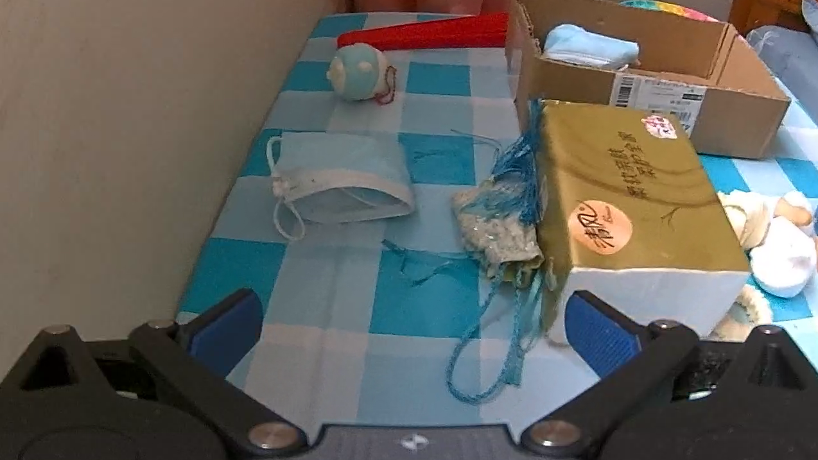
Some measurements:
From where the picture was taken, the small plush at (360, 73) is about 36.0 cm away.
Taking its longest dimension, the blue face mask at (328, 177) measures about 8.3 cm.
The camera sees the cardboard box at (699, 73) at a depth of 41.8 cm.
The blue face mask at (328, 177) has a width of 5.6 cm.
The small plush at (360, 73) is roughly 5.4 cm across.
